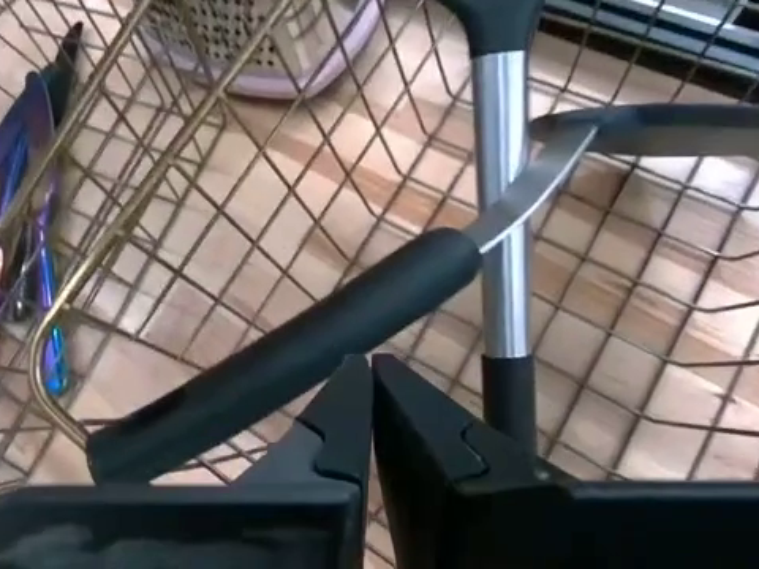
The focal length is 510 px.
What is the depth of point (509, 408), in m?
0.166
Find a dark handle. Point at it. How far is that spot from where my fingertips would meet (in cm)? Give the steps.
Where the fingertips would meet: at (376, 373), depth ≈ 10.9 cm
Dark handle: at (144, 444), depth ≈ 11.3 cm
Forward = object depth - fingertip depth = 11.3 - 10.9 = 0.4 cm
Right of the fingertips ≈ -5.1 cm
Down from the fingertips ≈ 1.7 cm
Total distance = √(forward² + right² + down²) = √(0.4² + (-5.1)² + 1.7²) = 5.4 cm
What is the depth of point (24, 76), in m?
0.372
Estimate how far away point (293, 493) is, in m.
0.035
